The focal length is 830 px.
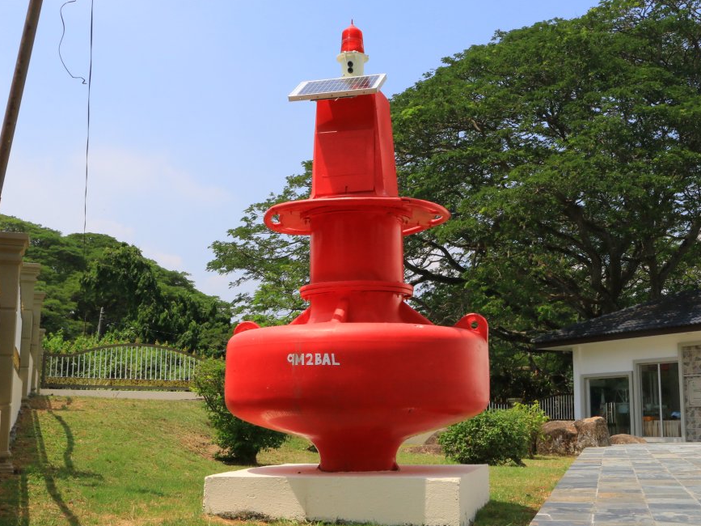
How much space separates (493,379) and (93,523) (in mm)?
22412

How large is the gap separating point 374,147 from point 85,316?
38335 millimetres

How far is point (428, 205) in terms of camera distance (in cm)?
802

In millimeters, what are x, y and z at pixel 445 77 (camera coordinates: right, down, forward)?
(3016, -5906, 26571)

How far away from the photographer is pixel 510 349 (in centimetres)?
2626

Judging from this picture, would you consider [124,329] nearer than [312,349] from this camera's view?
No

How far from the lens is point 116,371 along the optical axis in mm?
19778

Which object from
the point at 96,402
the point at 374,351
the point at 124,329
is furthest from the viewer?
the point at 124,329

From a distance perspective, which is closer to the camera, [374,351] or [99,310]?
[374,351]

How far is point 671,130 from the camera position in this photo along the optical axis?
22.7m

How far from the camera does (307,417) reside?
23.4ft

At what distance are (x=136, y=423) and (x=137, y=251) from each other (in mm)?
29990

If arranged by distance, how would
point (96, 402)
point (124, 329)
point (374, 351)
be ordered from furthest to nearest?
point (124, 329) > point (96, 402) > point (374, 351)

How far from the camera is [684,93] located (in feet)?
73.7

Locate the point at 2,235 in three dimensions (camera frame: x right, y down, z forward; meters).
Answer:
(-3.90, -0.31, 9.61)

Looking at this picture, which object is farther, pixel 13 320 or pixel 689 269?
pixel 689 269

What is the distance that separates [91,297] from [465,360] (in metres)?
37.5

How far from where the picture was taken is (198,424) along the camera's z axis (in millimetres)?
15282

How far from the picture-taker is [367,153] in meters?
7.92

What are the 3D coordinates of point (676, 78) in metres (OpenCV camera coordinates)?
(9.26, -5.23, 23.37)

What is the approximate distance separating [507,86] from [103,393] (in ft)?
47.7

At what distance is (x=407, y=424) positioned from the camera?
715cm

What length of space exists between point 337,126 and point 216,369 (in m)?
6.65
